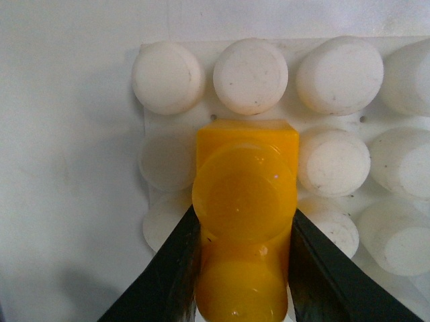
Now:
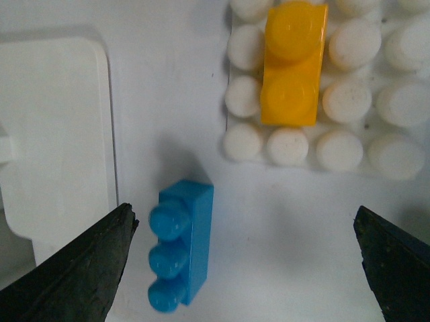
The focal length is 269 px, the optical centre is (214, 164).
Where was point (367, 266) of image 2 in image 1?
on the gripper
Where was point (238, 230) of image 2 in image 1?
out of view
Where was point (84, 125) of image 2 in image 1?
out of view
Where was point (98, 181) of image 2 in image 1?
out of view
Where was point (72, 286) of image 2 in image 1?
on the gripper
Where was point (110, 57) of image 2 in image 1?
out of view
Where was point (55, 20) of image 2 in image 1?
out of view
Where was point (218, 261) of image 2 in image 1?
out of view
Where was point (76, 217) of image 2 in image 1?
out of view
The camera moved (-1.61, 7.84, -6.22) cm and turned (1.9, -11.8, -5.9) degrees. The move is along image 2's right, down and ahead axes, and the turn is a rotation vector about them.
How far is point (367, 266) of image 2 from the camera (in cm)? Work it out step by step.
In image 1: it moves with the camera, so can't triangulate
Estimated depth ≈ 9.0 cm
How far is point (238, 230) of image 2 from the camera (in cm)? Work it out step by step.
In image 1: out of view, so can't triangulate
Estimated depth ≈ 23.0 cm
